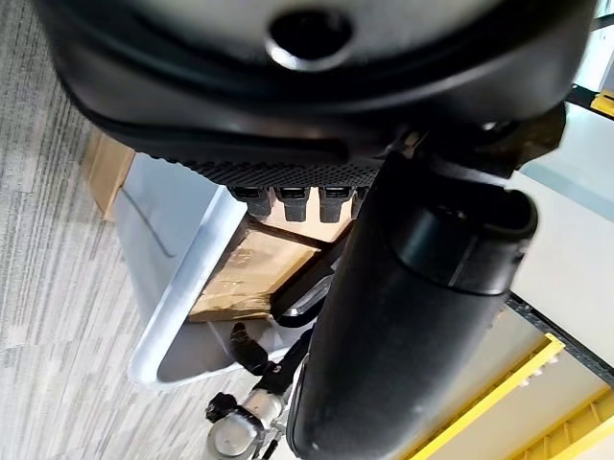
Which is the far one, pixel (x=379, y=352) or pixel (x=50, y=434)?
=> pixel (x=50, y=434)
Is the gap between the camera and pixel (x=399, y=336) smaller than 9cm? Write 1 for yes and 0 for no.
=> 1
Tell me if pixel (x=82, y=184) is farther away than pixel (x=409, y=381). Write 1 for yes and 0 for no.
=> 1
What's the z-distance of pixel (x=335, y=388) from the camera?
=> 7.4cm
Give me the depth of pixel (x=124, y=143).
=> 6.3cm
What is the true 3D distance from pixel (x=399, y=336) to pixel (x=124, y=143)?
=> 7.2cm
